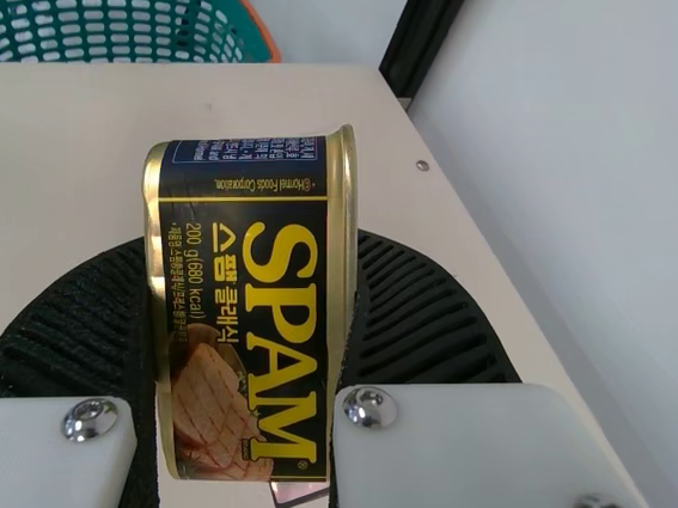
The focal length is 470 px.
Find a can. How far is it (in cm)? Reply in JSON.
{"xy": [251, 218], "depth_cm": 9.5}
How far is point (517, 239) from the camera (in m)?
0.455
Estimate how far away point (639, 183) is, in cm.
34.9
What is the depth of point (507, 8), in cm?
44.5
